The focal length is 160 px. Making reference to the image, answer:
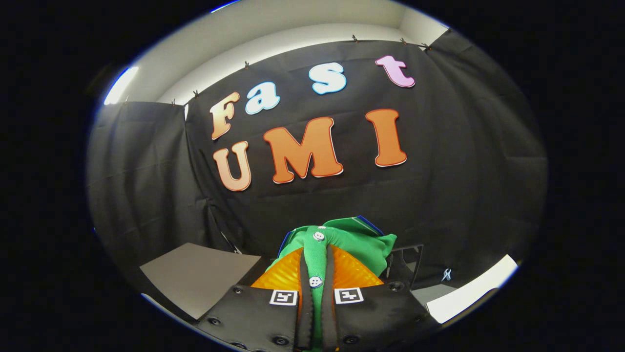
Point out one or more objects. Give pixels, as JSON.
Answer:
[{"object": "white ledge", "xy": [478, 288]}, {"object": "green garment", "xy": [351, 244]}, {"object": "grey flat panel", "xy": [200, 278]}]

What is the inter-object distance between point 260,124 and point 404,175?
0.88 m

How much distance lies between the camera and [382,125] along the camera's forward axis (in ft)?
2.34

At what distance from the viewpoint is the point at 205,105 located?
97.3 centimetres

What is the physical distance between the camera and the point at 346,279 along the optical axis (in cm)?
8.2

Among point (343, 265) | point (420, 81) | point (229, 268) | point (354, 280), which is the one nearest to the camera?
point (354, 280)

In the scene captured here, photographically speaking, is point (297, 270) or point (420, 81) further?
point (420, 81)

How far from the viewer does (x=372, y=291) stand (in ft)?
0.20

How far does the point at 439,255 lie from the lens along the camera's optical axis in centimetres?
73.0

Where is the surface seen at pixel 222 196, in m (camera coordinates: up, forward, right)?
(-0.121, 1.092, -0.735)

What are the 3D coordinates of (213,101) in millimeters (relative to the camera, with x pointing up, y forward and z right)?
(763, 946, -854)

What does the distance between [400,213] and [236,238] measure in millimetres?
1267

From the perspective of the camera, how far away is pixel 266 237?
1.05 metres

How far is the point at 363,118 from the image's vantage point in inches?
28.73

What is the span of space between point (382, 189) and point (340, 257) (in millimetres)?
726

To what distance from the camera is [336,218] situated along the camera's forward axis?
85.1 centimetres

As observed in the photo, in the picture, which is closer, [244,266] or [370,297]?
[370,297]

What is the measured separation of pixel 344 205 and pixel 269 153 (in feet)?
1.76
